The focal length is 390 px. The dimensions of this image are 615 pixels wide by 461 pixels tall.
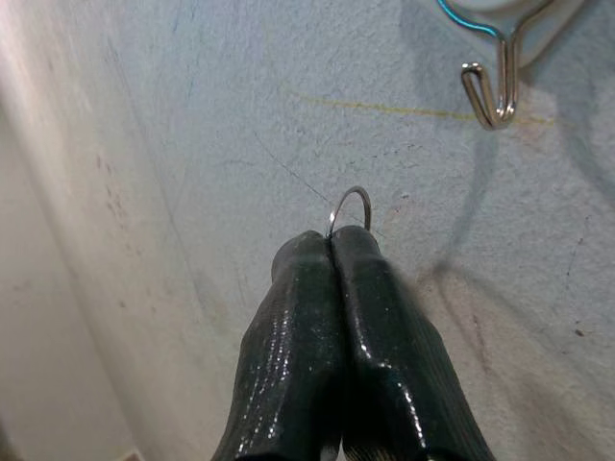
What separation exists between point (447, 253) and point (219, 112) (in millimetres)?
152

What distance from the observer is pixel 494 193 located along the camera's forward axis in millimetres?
110

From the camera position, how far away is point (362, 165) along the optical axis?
5.77 inches

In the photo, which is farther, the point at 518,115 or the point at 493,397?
the point at 493,397

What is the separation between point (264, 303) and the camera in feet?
0.236

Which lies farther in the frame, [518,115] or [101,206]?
[101,206]

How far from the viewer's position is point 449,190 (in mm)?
121

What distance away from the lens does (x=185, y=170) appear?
0.284 meters

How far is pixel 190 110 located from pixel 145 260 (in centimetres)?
27.1

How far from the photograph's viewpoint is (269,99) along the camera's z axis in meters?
0.180

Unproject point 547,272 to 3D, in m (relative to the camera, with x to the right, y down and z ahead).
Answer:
(0.066, 0.013, 0.106)

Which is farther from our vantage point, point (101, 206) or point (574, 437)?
point (101, 206)

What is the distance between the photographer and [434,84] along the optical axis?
11.4 cm

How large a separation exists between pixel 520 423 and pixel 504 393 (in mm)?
10

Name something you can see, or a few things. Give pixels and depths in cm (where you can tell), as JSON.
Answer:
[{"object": "hook", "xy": [495, 117], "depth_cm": 10.4}, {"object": "key ring", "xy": [353, 206]}]

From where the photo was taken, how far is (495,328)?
12.3 cm

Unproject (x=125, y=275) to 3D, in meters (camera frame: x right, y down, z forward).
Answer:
(-0.278, 0.076, 0.589)

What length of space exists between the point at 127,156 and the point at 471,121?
36.8cm
